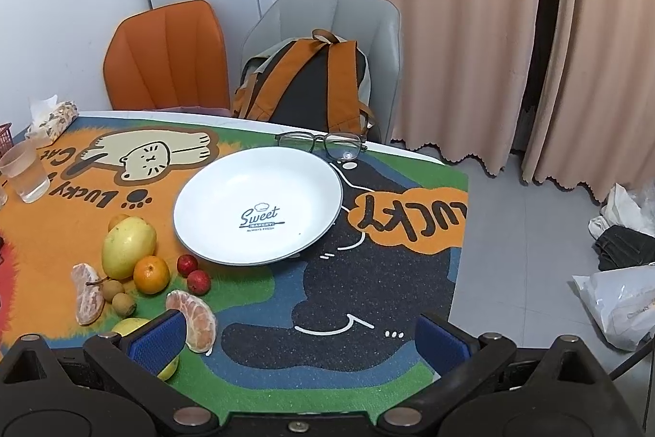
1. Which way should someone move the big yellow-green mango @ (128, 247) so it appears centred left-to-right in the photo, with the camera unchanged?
right
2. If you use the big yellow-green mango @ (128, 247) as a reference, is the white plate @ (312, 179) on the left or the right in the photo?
right
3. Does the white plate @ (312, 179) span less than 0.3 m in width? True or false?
True
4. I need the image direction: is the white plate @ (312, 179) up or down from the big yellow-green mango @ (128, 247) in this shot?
up
